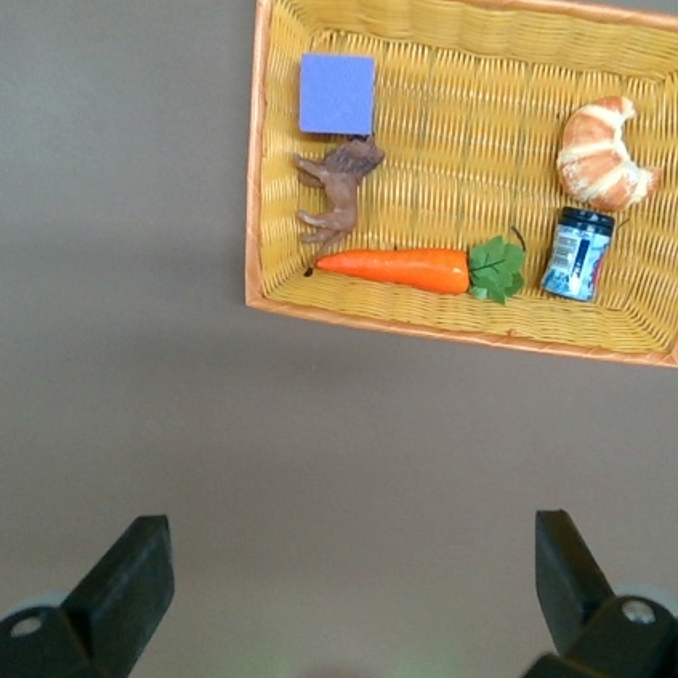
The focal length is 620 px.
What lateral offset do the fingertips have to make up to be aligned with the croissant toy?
Right 18.6 cm

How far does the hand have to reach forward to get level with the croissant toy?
~37.9 cm

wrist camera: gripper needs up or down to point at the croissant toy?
Up

